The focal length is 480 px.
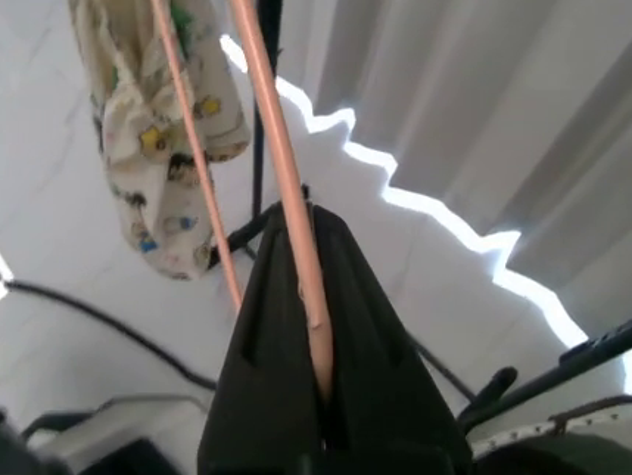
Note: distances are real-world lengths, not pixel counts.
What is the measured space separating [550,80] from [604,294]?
0.53m

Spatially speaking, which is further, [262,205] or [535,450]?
[262,205]

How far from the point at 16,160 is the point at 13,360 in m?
0.63

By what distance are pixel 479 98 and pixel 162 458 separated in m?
1.02

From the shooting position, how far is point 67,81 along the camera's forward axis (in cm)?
151.1

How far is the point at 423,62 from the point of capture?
1218 mm

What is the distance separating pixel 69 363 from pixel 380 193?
0.96m

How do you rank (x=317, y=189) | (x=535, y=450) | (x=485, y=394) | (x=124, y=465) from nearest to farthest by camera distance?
(x=124, y=465) < (x=535, y=450) < (x=485, y=394) < (x=317, y=189)

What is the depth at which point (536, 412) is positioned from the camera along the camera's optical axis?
1170 mm

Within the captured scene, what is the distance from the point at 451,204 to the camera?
140.6 centimetres

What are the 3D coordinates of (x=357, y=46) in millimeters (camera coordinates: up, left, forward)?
(535, -110, 1347)

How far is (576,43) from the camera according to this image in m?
0.94

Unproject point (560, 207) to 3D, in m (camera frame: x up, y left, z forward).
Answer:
(0.070, -0.552, 1.150)

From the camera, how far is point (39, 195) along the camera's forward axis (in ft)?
4.19

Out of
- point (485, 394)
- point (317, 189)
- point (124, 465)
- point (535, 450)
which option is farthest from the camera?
point (317, 189)

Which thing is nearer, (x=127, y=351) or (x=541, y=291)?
(x=127, y=351)

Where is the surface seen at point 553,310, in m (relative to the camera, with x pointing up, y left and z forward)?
(-0.189, -0.608, 1.306)

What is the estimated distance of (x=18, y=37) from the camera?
62.70 inches

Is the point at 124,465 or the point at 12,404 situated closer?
the point at 124,465

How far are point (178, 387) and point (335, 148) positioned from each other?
2.792 feet

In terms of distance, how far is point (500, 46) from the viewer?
3.443ft

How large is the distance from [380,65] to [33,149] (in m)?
1.05

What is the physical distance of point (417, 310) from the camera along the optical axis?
1.27m
